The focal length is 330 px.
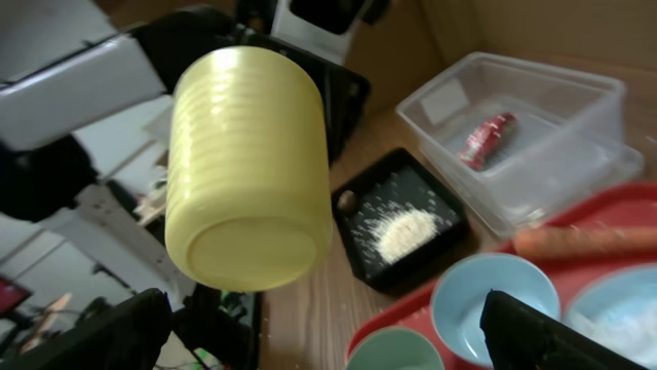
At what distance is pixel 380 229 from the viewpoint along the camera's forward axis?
22.66 inches

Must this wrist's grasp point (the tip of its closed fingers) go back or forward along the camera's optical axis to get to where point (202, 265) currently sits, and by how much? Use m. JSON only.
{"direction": "forward", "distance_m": 0.027}

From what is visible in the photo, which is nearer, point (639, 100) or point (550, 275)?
point (550, 275)

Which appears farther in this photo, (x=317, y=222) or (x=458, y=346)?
(x=458, y=346)

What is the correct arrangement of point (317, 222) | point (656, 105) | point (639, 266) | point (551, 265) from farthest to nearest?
point (656, 105) → point (551, 265) → point (639, 266) → point (317, 222)

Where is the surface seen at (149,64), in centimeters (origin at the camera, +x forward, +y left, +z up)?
(28.0, 14.9, 10.1)

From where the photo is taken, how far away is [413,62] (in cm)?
90.4

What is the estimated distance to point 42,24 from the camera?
7.300 feet

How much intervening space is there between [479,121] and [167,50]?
1.807ft

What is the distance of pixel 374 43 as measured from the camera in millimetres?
857

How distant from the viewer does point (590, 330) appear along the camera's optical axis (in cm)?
29.4

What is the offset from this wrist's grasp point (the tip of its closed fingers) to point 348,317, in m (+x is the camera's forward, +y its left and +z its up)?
(0.389, -0.034, -0.158)

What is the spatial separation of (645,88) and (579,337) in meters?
0.60

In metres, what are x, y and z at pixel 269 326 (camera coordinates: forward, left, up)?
(0.568, 0.095, -0.243)

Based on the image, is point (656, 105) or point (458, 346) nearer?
point (458, 346)

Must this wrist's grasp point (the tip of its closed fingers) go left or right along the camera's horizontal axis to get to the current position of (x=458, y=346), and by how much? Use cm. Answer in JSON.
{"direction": "right", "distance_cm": 14.0}

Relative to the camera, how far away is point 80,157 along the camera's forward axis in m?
0.39

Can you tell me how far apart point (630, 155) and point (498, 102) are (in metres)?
0.27

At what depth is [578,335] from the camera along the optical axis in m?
0.07

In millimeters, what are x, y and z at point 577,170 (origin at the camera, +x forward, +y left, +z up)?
(408, -312, 17)

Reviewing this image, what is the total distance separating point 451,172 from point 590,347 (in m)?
0.53

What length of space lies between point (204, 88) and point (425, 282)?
0.41 m

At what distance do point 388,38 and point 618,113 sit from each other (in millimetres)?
596

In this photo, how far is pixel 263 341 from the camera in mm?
551

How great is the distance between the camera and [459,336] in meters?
0.36

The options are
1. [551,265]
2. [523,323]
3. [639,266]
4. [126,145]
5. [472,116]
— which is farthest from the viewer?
[126,145]

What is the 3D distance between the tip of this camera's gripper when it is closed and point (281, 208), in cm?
3.2
